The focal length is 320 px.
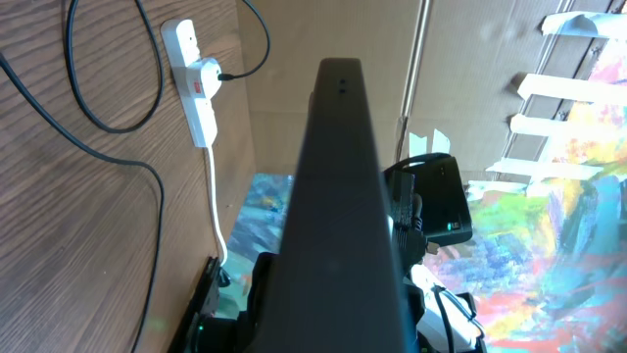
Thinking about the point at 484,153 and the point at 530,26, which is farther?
the point at 484,153

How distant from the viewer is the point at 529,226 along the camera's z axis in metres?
1.09

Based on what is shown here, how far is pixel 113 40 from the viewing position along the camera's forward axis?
346 mm

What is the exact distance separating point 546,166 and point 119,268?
1104 mm

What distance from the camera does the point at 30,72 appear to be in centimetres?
25.6

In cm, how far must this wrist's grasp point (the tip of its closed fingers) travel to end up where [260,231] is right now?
112.0

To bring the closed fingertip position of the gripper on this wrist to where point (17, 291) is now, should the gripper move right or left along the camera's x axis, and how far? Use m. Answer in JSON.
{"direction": "left", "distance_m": 0.238}

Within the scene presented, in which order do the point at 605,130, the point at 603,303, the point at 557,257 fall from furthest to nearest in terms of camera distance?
the point at 603,303, the point at 557,257, the point at 605,130

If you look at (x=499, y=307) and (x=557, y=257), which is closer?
(x=557, y=257)

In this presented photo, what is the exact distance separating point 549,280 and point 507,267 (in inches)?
7.84

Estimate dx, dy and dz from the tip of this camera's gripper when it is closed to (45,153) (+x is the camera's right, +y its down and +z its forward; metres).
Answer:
(-0.231, -0.054, 0.176)

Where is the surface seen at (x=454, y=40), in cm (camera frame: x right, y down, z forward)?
(33.8, -33.1, 76.5)

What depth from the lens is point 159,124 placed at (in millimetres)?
445

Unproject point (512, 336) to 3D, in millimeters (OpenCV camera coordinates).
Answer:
(935, 750, 1484)

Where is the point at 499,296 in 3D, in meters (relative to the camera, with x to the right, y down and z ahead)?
(0.775, 0.500, 1.323)

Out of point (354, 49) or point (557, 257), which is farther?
point (557, 257)

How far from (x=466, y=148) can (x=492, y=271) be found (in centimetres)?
60.3

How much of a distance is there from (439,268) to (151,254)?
110.5cm

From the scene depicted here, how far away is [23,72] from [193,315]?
1.529ft

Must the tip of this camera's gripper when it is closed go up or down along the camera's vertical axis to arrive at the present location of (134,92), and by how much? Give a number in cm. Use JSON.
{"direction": "up", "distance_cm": 13.7}

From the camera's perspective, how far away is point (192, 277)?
58.0 centimetres

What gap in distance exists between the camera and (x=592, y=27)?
2.404 ft

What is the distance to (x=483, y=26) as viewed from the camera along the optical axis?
74.6 cm

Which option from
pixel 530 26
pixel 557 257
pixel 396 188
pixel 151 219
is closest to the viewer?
pixel 396 188

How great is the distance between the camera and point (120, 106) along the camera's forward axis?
0.36m

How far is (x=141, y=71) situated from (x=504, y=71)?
2.674 ft

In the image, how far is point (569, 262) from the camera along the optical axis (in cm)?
118.3
